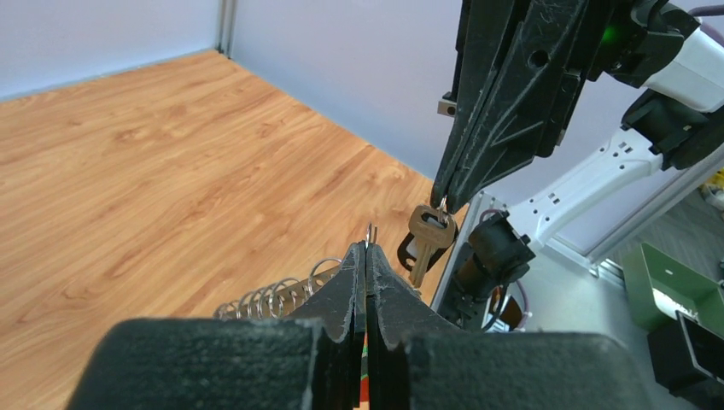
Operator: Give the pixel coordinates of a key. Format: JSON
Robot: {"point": [428, 242]}
